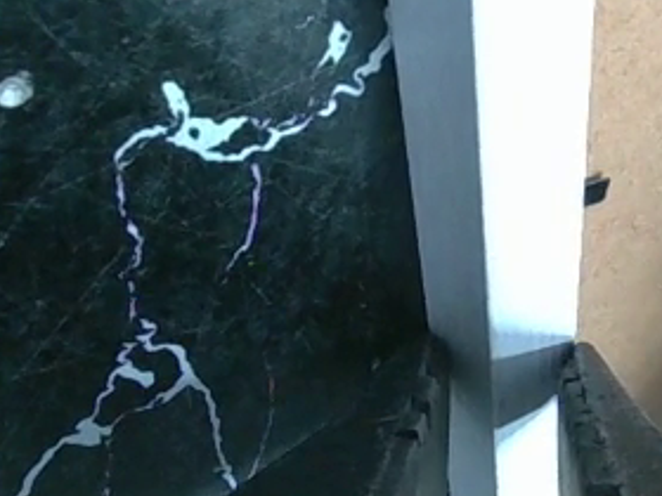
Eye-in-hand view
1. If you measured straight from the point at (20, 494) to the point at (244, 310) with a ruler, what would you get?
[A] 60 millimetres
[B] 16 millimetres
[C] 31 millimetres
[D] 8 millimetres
C
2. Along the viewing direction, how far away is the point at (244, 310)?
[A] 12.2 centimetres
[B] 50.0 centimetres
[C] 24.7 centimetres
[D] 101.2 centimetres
A
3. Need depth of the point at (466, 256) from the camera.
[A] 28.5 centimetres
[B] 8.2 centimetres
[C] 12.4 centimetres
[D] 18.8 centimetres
C
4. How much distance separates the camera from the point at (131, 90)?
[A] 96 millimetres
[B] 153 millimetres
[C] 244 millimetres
A
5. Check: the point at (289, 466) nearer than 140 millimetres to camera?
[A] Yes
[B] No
A
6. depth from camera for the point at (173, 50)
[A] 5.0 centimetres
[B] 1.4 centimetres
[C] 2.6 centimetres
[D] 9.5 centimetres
D
